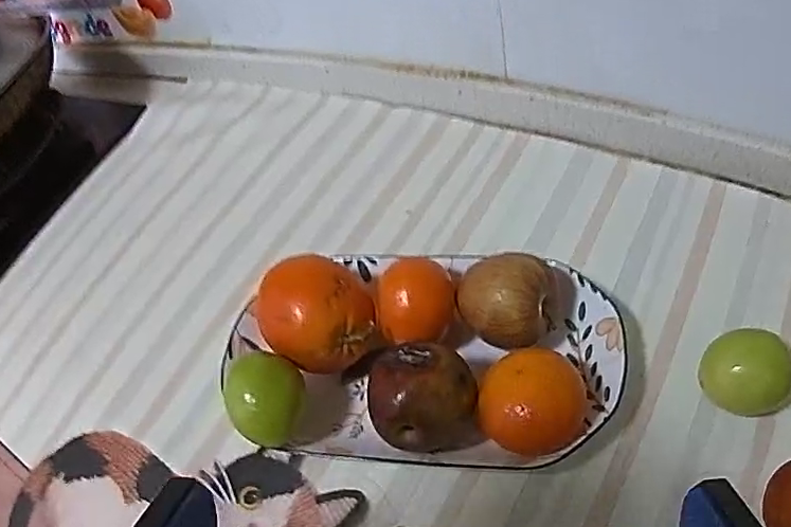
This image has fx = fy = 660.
Compared with the dark brown fruit @ 424,394, which side edge of the frame is the green fruit @ 747,370 closer to, left or right?
Right.

Suppose the green fruit @ 747,370 gets carried past the dark brown fruit @ 424,394 to its far side. Would it go left or right across the image?
Left.

